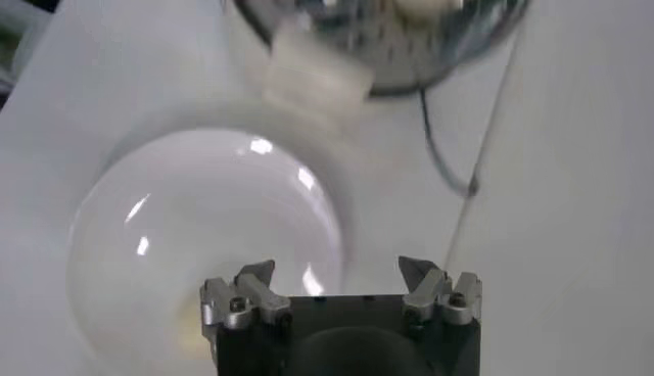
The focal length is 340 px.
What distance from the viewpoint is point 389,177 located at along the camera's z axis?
1.633ft

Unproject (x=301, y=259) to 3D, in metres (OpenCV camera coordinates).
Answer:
(-0.037, 0.086, 0.449)

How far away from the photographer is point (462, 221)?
52.9 centimetres

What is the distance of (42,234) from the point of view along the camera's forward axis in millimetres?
370

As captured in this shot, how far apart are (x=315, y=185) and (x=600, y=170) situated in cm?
53.9

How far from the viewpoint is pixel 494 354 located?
21.35 inches

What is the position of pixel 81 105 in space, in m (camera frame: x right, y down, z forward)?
(-0.286, -0.102, 0.383)

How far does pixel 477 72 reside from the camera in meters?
0.547

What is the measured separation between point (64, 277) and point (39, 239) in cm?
5.1

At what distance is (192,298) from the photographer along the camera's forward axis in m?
0.411

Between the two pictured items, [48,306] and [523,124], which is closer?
[48,306]

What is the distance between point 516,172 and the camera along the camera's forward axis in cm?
56.2

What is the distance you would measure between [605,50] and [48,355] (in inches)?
37.95

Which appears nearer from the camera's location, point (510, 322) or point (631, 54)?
point (510, 322)

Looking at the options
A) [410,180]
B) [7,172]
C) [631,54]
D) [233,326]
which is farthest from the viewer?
[631,54]

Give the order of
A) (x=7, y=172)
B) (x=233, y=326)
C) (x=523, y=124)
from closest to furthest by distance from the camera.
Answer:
(x=233, y=326) < (x=7, y=172) < (x=523, y=124)

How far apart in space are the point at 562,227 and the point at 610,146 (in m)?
0.186

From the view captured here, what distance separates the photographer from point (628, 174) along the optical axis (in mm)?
629

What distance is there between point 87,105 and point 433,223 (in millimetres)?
482

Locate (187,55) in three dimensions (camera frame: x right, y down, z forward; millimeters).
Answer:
(-177, -173, 418)

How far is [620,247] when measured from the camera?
2.039ft

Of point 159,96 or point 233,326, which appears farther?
point 159,96

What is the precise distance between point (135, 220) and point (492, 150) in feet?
1.733
